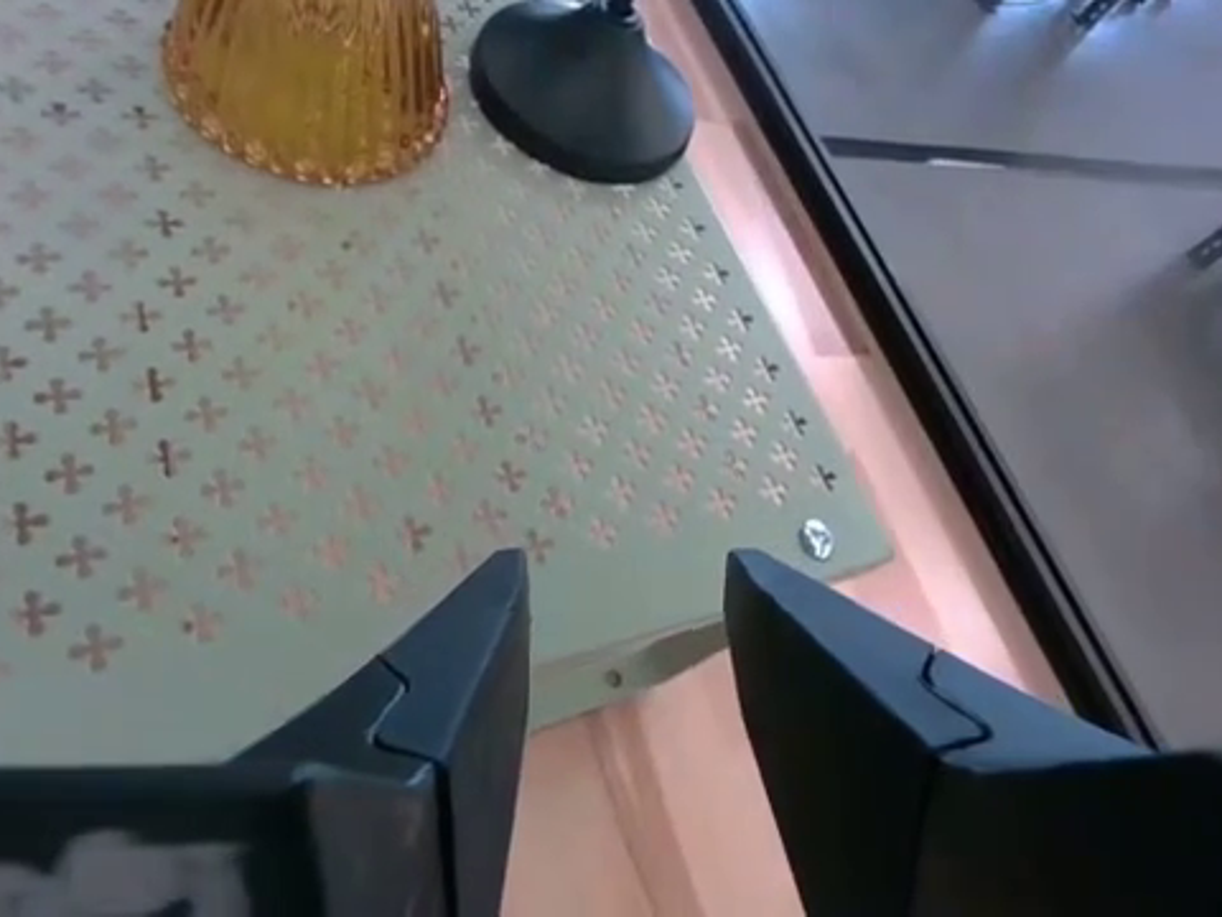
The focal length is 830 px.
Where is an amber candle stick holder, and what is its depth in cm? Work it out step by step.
Location: (306, 77)
Opposite edges: (171, 92), (446, 92)
Size in pixels = 446 − 171 = 275 px
Physical size ≈ 6.4 cm
Depth = focal length × physical size ÷ size in pixels = 830 × 6.4 ÷ 275 = 19.3 cm
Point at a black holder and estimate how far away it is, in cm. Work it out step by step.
Location: (579, 90)
Opposite edges: (474, 91), (688, 91)
Size in pixels = 688 − 474 = 214 px
Physical size ≈ 6.3 cm
Depth = focal length × physical size ÷ size in pixels = 830 × 6.3 ÷ 214 = 24.4 cm
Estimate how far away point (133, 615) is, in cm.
13.8
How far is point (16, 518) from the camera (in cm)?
13.8
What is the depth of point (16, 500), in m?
0.14
